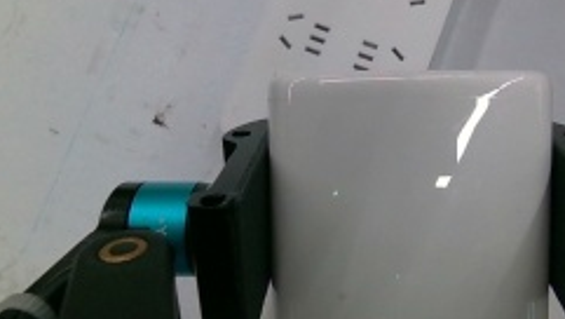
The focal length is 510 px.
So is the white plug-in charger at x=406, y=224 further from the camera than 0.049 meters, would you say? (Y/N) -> Y
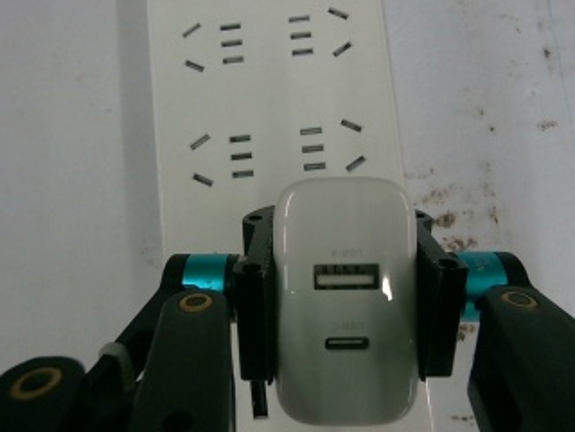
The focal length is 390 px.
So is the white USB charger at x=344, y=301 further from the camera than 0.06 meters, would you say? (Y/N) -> Y
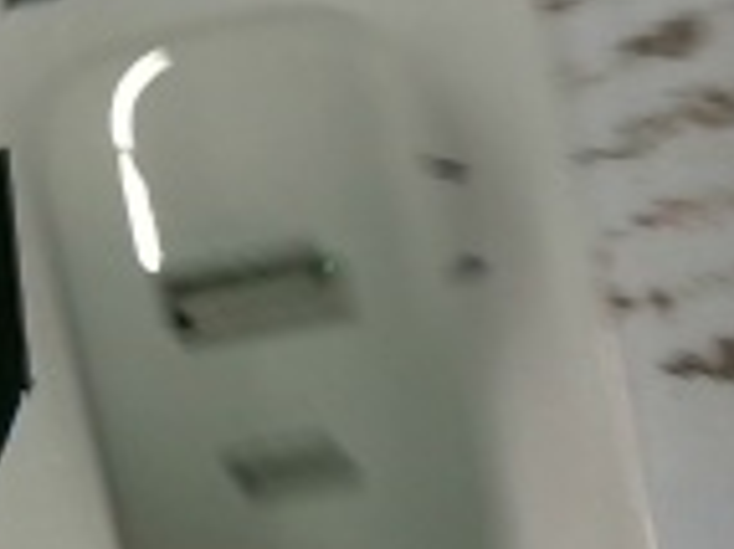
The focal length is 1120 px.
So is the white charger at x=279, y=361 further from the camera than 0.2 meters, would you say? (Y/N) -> N
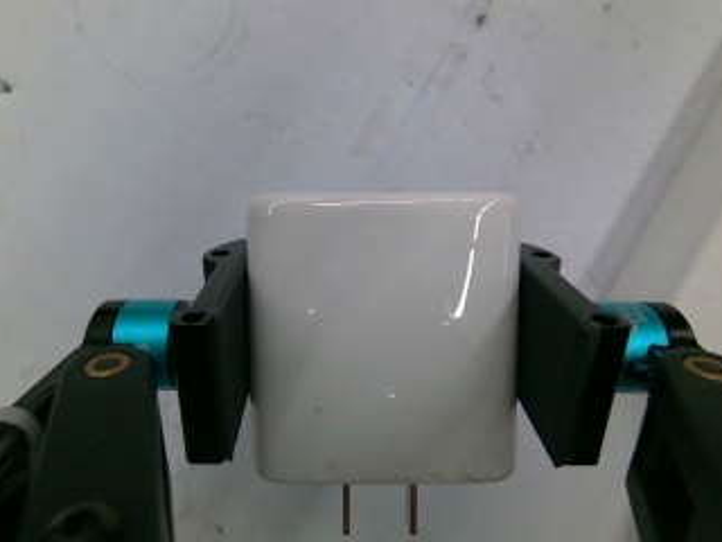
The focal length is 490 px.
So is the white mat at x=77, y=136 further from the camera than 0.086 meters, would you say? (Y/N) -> Y
